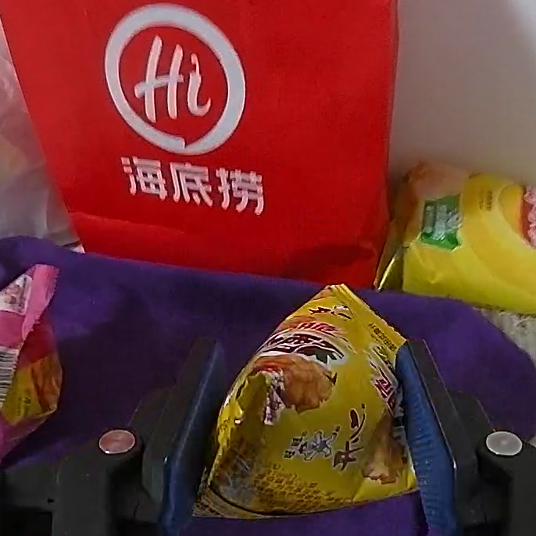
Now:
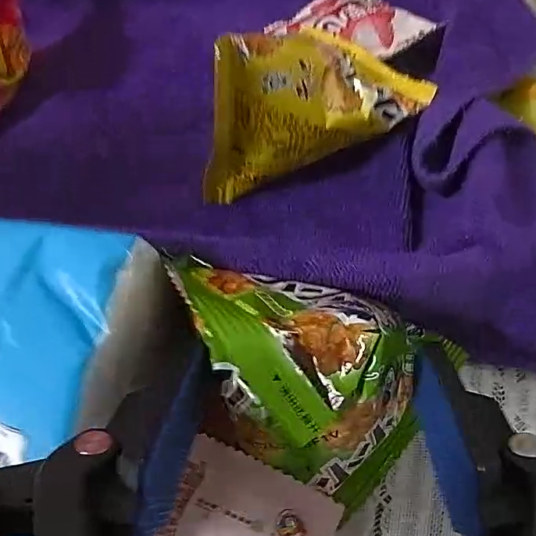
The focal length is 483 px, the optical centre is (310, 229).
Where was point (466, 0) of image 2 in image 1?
[481, 378]
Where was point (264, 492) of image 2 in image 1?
out of view
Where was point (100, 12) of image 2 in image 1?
[126, 311]
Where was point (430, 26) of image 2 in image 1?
hidden
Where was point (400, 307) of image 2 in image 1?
out of view
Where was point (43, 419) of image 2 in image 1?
out of view
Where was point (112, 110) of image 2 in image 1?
hidden
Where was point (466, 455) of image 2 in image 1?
on the gripper
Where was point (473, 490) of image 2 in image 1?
on the gripper
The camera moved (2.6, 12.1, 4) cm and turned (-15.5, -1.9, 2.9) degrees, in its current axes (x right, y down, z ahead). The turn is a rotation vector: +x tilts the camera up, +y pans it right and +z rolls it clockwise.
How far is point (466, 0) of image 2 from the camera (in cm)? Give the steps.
Match in image 1: (481, 378)
Lens distortion: too large to triangulate
Depth by eye ≈ 20.9 cm
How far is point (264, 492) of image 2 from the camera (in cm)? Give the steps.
Match in image 1: out of view, so can't triangulate
Depth by eye ≈ 10.6 cm
